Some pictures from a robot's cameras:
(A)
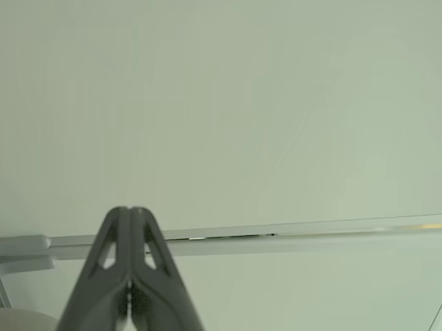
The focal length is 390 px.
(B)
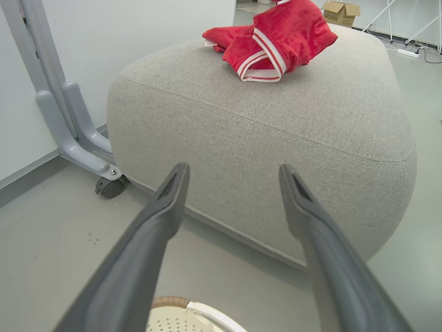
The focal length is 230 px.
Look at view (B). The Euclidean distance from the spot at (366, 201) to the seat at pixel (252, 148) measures 16.5 cm.
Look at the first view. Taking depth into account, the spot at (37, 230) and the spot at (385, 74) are 76.5 cm apart.
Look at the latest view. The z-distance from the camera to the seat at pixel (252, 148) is 31.9 cm.
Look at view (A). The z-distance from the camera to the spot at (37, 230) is 83.5 cm.
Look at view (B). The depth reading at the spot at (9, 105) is 47.6 cm.
